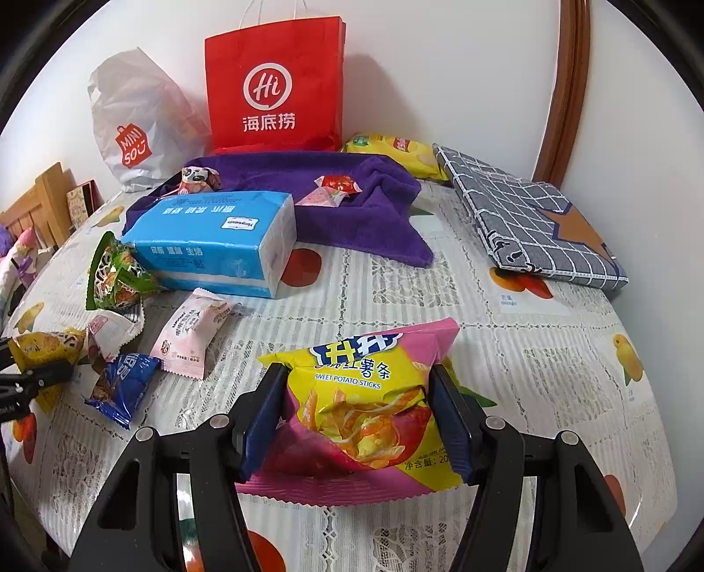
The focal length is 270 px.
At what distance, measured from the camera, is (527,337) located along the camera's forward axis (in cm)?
19.5

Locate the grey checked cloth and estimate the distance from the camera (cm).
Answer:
[528, 215], 33.1 cm

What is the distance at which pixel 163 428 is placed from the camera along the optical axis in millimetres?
123

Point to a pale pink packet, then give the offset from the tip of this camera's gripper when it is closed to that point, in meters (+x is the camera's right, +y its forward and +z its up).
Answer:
(189, 334), offset (-0.113, 0.026, 0.013)

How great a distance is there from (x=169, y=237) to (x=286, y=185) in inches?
8.83

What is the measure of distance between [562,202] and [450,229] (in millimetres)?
297

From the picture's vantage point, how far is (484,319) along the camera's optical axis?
20.6 cm

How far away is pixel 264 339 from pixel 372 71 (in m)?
0.508

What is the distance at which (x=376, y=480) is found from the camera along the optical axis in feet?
0.291

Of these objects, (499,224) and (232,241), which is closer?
(232,241)

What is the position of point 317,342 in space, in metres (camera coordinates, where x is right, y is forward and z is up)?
(-0.028, 0.184, -0.029)

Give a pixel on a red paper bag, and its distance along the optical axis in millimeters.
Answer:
(275, 88), 309 millimeters

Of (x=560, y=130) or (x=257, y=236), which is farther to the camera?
(x=560, y=130)

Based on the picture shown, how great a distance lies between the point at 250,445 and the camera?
0.068 meters

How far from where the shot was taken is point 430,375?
0.105 meters

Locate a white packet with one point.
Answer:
(111, 329)

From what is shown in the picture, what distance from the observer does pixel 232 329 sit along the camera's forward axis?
0.186 m

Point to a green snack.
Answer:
[116,276]

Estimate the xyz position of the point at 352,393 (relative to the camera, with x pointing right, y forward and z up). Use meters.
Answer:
(-0.002, 0.092, -0.033)

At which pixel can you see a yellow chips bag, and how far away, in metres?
[396, 152], 0.404 metres

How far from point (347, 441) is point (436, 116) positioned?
0.565 m

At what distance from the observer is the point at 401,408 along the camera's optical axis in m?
0.094

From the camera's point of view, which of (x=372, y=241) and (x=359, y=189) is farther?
(x=359, y=189)
